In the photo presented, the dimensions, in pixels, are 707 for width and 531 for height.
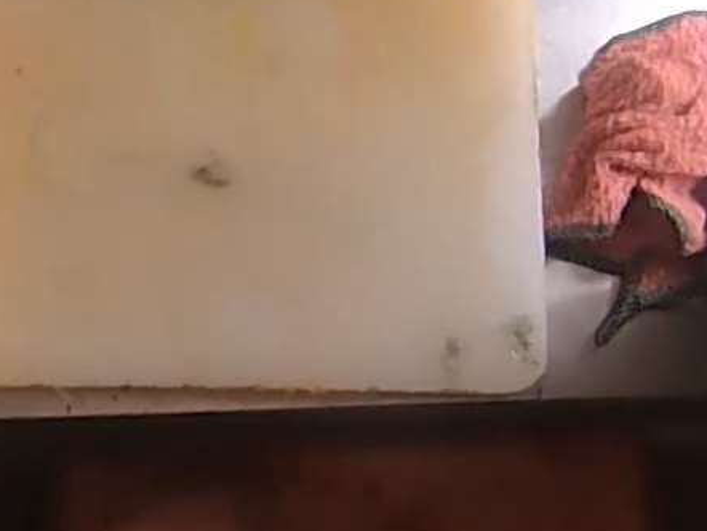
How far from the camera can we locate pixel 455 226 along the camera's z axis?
43.7cm

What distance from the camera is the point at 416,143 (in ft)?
1.457

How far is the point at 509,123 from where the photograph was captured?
45.4 cm

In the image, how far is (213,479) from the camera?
558 millimetres

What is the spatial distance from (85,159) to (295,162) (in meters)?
0.100

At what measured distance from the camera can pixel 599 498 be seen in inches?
23.78

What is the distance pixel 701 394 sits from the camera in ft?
1.483

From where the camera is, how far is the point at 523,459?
61.1cm

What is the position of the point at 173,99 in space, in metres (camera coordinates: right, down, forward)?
(-0.087, -0.080, 0.442)

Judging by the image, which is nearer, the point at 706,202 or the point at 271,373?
the point at 271,373

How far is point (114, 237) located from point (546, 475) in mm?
334

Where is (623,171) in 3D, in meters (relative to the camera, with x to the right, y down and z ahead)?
(0.130, -0.045, 0.449)

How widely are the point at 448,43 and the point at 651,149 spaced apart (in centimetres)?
11.1

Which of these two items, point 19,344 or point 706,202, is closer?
point 19,344

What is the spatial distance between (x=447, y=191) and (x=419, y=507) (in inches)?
10.05

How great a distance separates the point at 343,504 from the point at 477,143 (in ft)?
0.888

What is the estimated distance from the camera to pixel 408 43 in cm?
45.6

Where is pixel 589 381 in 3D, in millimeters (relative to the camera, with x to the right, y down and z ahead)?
(113, 56, 447)

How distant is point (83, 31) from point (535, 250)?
0.244 m

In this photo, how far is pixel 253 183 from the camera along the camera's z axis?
1.425 ft
